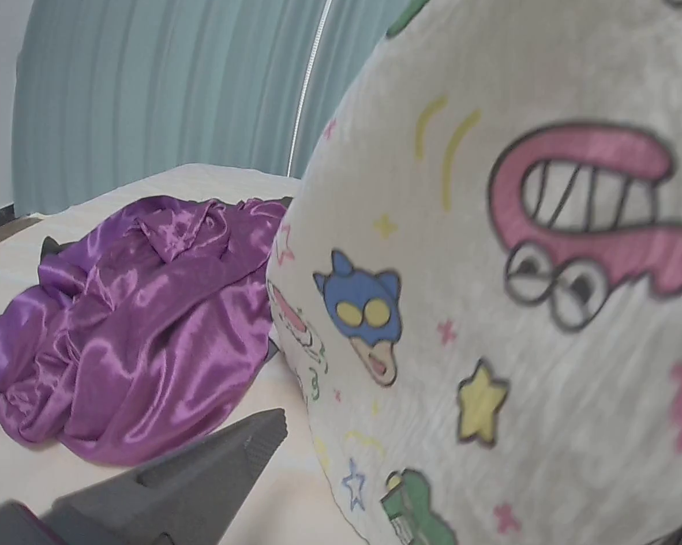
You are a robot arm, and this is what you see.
Q: Is the spot at (170, 261) located more distant from the camera compared to the spot at (269, 161)? Answer yes or no.
A: no
Q: What is the depth value of the spot at (167, 274)?
A: 20.8 centimeters
Q: Need the closer of the spot at (263, 307) and the spot at (249, 172) to the camera.
A: the spot at (263, 307)
Q: Less than 30 centimeters between the lens and the spot at (195, 185)? Answer yes or no.
A: no
Q: How far is the spot at (249, 172) away from the spot at (263, 307)?
A: 94.9 centimeters
Q: From where this photo was taken, how far away is the spot at (227, 340)?
A: 21.1 centimeters
